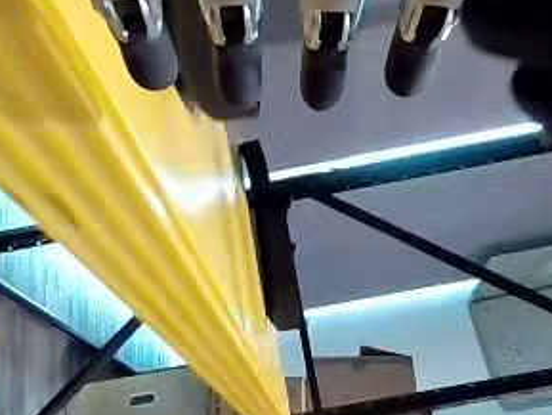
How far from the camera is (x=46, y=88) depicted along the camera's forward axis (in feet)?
0.509

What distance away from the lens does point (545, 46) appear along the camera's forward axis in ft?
0.208

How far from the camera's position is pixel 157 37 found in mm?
136

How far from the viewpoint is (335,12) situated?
0.569 ft

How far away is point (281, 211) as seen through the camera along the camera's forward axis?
803 millimetres

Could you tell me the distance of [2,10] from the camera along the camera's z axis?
133 mm

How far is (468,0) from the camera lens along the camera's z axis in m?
0.070
